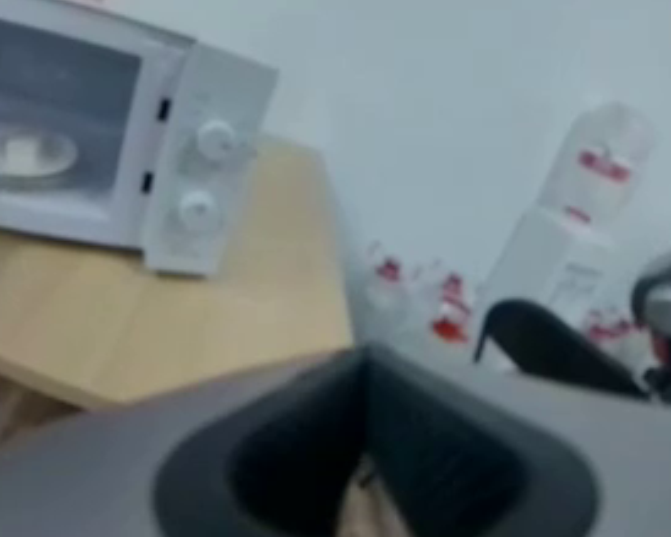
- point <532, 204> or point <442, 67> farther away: point <532, 204>
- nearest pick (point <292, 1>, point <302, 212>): point <302, 212>
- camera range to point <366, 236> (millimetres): 1300
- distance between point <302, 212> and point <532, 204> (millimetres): 1045
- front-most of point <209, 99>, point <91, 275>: point <209, 99>
